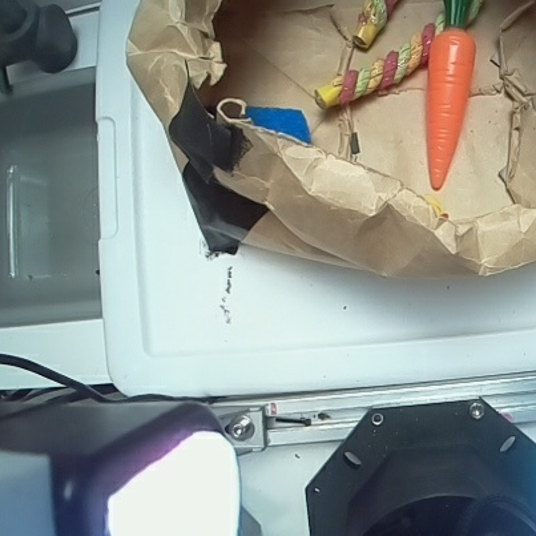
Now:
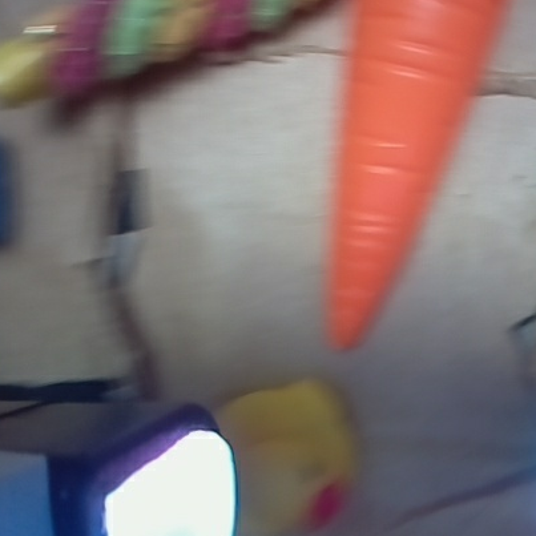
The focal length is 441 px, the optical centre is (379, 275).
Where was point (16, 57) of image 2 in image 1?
[329, 91]
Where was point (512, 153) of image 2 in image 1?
[485, 113]
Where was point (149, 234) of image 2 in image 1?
[362, 153]
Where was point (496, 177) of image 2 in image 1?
[481, 122]
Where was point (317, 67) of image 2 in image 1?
[414, 93]
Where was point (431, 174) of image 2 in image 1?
[459, 116]
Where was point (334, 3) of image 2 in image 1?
[417, 73]
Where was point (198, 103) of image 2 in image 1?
[375, 109]
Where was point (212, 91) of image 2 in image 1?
[379, 104]
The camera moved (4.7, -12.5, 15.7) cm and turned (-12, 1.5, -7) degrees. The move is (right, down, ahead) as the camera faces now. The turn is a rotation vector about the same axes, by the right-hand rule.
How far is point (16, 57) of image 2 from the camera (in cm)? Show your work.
Same point in image 1: (329, 91)
Lens distortion: too large to triangulate
Depth by eye: about 7.3 cm
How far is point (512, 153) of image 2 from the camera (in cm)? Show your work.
Same point in image 1: (485, 113)
Lens distortion: small
Corrected for the turn = (485, 113) rotated by (12, -1.5, 7) degrees = (510, 15)
Shift in y = 15 - 153 = -138 px
Pixels from centre = 15 - 275 = -260 px
Depth = (focal length * move down - pixels from centre * move ahead) / shift = (441 * (-12.5) - (-260) * 15.7) / (-138) = (-5512.5 - (-4082)) / (-138) = -1430.5 / (-138) = 10.4 cm
